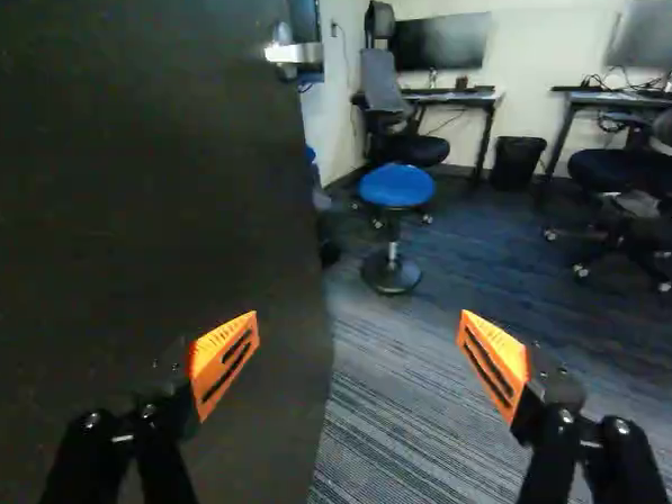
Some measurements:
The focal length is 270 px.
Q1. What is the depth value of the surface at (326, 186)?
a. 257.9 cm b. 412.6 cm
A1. a

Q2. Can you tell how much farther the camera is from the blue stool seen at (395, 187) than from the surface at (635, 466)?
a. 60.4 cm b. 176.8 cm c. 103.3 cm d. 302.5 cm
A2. c

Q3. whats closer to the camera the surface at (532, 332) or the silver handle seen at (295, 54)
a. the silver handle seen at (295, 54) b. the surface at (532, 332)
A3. a

